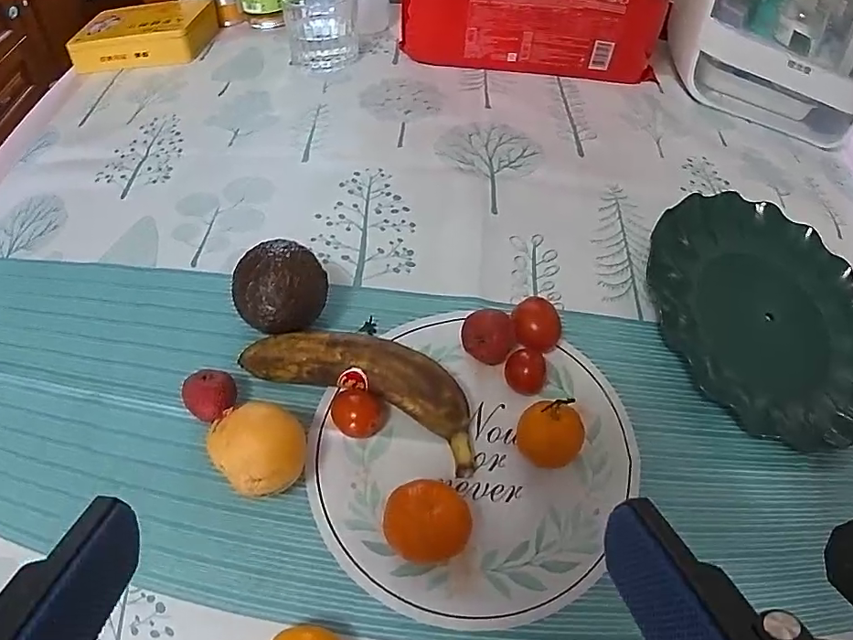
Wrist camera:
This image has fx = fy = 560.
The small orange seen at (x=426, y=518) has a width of 2 inches.
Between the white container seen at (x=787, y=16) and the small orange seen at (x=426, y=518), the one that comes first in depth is the small orange.
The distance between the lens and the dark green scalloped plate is 14 inches.
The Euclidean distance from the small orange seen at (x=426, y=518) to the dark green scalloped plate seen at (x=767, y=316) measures 13 inches.
